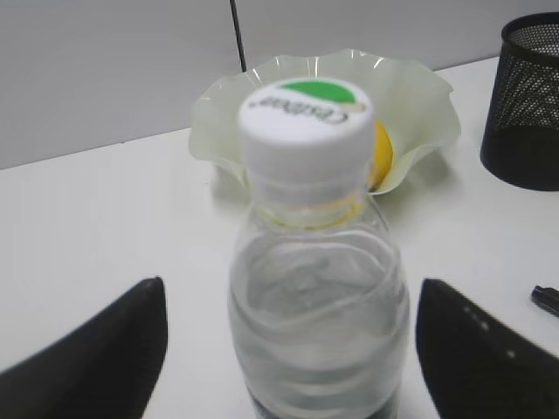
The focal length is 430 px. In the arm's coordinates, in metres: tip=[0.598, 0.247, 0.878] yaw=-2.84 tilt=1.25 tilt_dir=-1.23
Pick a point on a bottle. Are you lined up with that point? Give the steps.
Bottle: at (319, 300)
Where the gripper would land if lowered straight down: (289, 320)
Offset right in the picture: about 0.009 m
Offset up in the picture: about -0.001 m
Picture right, in the arm's axes = (cos(yaw), sin(yaw)) = (cos(-2.84), sin(-2.84)) = (-0.955, -0.297)
Picture up, in the arm's axes = (-sin(yaw), cos(yaw)) = (0.297, -0.955)
Move = offset right * picture right + offset up * picture up = 0.009 * (-0.955, -0.297) + (-0.001) * (0.297, -0.955) = (-0.009, -0.002) m
Goal = tip + move = (0.598, 0.247) + (-0.009, -0.002) = (0.589, 0.245) m
Length of the move = sqrt((-0.009)^2 + (-0.002)^2) = 0.009 m
Lined up (within 0.02 m)? 0.009 < 0.02, so yes
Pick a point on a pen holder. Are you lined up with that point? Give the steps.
Pen holder: at (521, 139)
Where the gripper would land if lowered straight down: (289, 320)
Offset right in the picture: about 0.157 m
Offset up in the picture: about 0.188 m
Picture right, in the arm's axes = (cos(yaw), sin(yaw)) = (cos(-2.84), sin(-2.84)) = (-0.955, -0.297)
Picture up, in the arm's axes = (-sin(yaw), cos(yaw)) = (0.297, -0.955)
Move = offset right * picture right + offset up * picture up = 0.157 * (-0.955, -0.297) + 0.188 * (0.297, -0.955) = (-0.094, -0.226) m
Goal = tip + move = (0.598, 0.247) + (-0.094, -0.226) = (0.504, 0.021) m
Length of the move = sqrt((-0.094)^2 + (-0.226)^2) = 0.245 m
Lined up (within 0.02 m)? 0.245 >= 0.02, so no
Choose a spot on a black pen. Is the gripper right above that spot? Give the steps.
Black pen: at (546, 297)
Where the gripper would land if lowered straight down: (289, 320)
Offset right in the picture: about 0.135 m
Offset up in the picture: about 0.081 m
Picture right, in the arm's axes = (cos(yaw), sin(yaw)) = (cos(-2.84), sin(-2.84)) = (-0.955, -0.297)
Picture up, in the arm's axes = (-sin(yaw), cos(yaw)) = (0.297, -0.955)
Move = offset right * picture right + offset up * picture up = 0.135 * (-0.955, -0.297) + 0.081 * (0.297, -0.955) = (-0.105, -0.117) m
Goal = tip + move = (0.598, 0.247) + (-0.105, -0.117) = (0.493, 0.130) m
Length of the move = sqrt((-0.105)^2 + (-0.117)^2) = 0.157 m
Lined up (within 0.02 m)? 0.157 >= 0.02, so no
